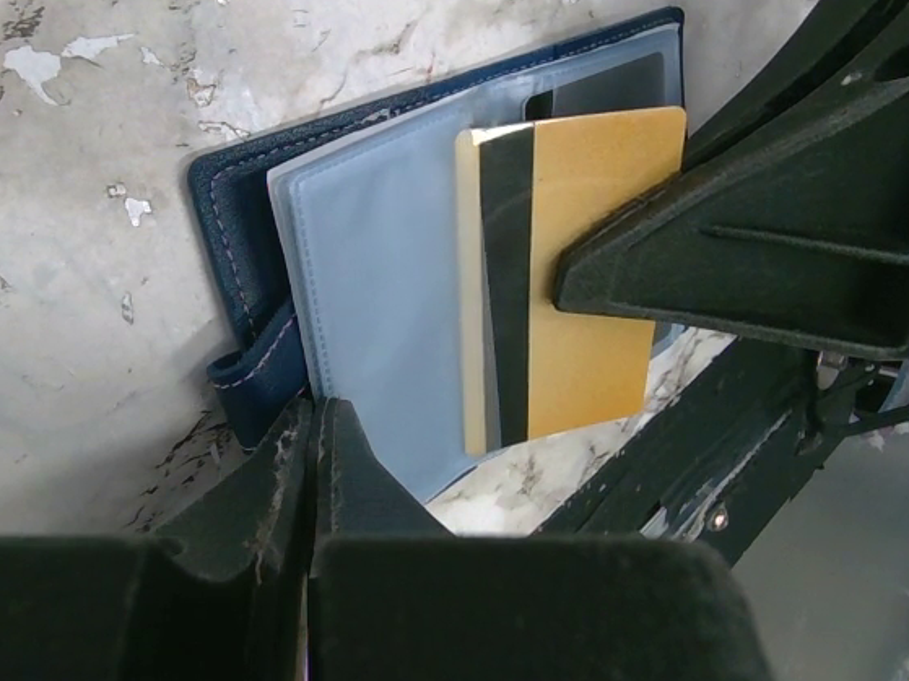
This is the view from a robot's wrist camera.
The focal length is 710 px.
Which way is the gold card seen at x=592, y=189 from the fingertips, left or right, and how far?
62mm right

Where does the card holder seen at x=230, y=203 sit, left or right, with respect to the gripper?
left

Determine if the end effector, advanced 30mm along its pointing direction, would still be short of the gold card seen at x=592, y=189. Reply YES or NO.
YES

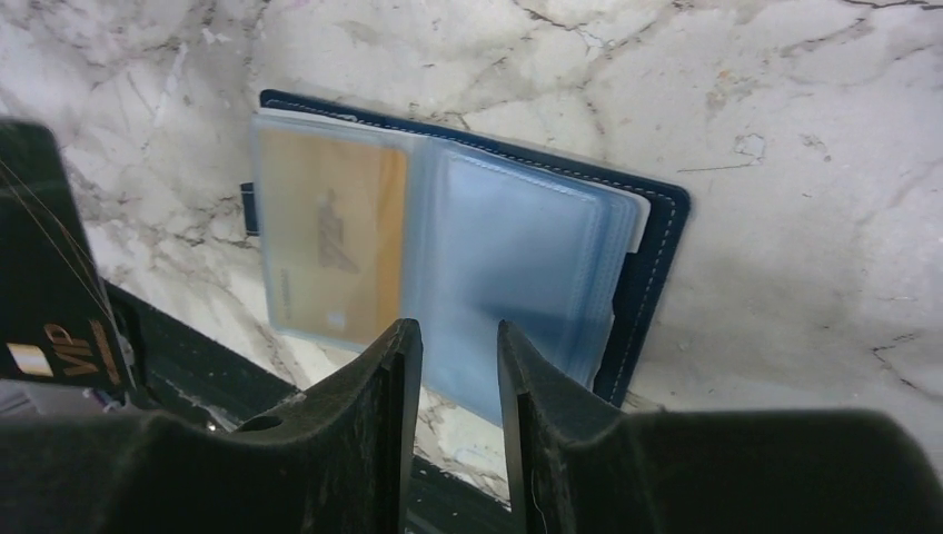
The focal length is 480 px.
Which way is the tan-gold credit card seen at x=333, y=236 from the fingertips, left or right, and how far?
47mm left

Determine if the end effector, advanced 80mm along its pointing direction, would still be short of the tan-gold credit card seen at x=333, y=236. Reply YES or NO.
NO

